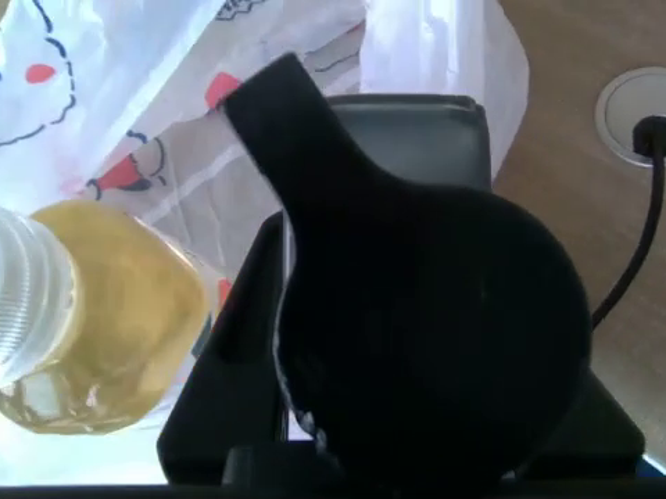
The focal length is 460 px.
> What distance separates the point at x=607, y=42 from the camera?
9.3 inches
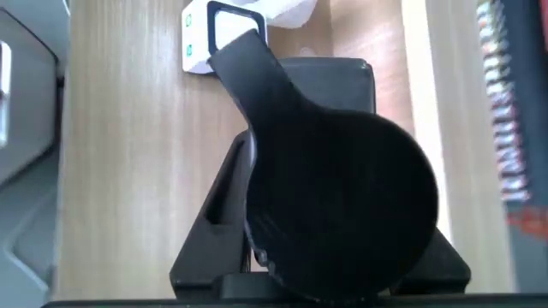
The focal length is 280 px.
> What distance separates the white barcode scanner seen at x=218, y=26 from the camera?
14.7 inches
